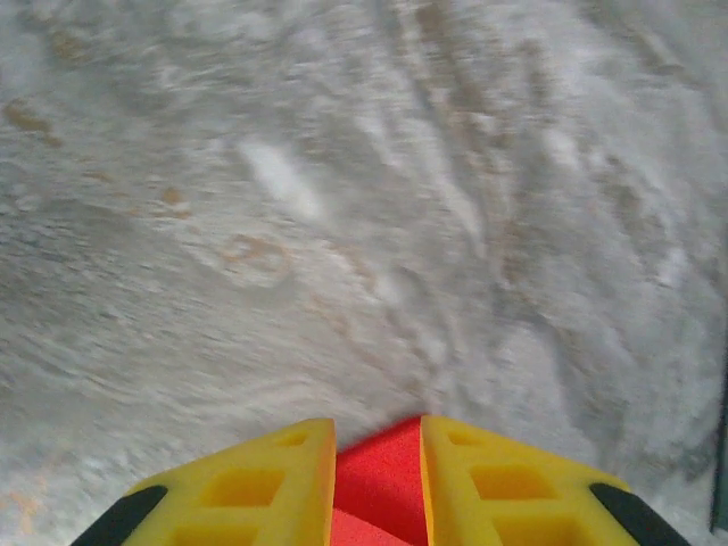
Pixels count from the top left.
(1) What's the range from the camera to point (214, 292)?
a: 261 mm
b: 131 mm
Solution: b: 131 mm
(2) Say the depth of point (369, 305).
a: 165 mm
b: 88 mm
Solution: a: 165 mm
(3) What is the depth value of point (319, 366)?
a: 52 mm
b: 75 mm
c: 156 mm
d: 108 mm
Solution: c: 156 mm
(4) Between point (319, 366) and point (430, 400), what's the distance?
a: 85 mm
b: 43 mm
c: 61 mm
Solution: c: 61 mm
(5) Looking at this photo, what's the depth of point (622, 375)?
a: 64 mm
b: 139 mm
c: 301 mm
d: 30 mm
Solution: c: 301 mm
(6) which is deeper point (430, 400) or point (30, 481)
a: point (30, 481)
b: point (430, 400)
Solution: b: point (430, 400)
